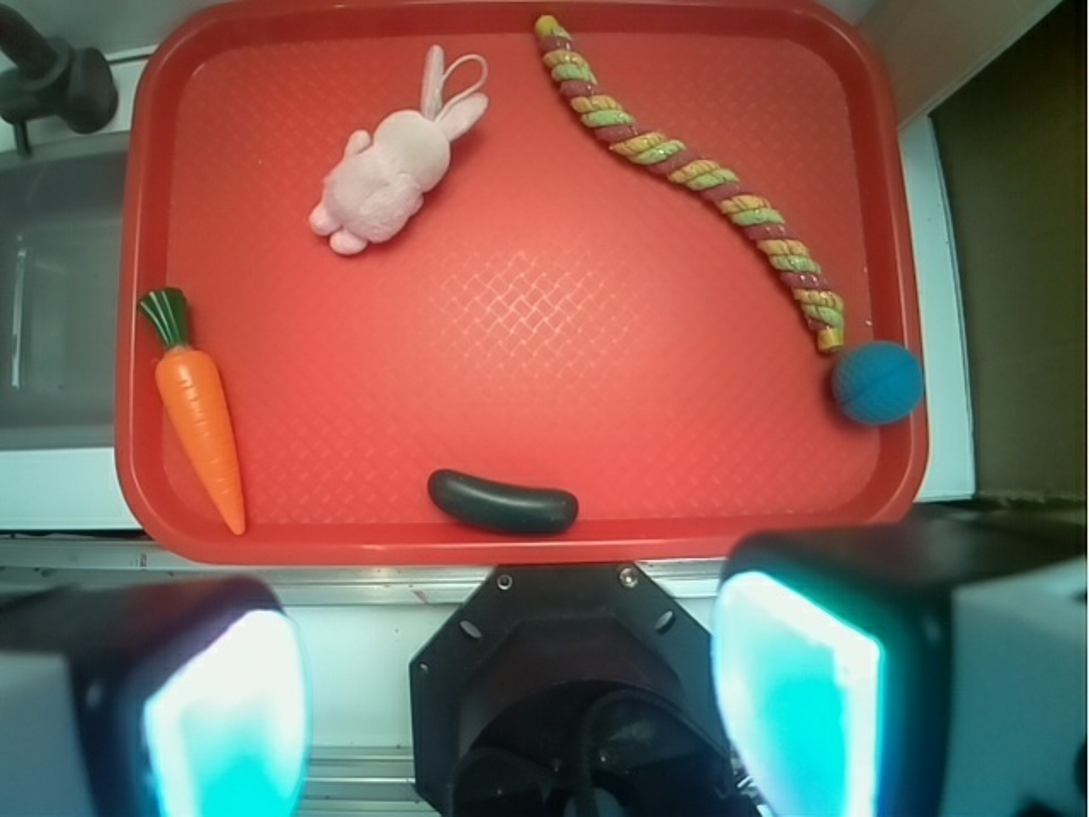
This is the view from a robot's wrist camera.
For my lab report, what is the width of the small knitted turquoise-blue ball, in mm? 41 millimetres
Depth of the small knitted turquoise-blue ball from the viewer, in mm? 257 millimetres
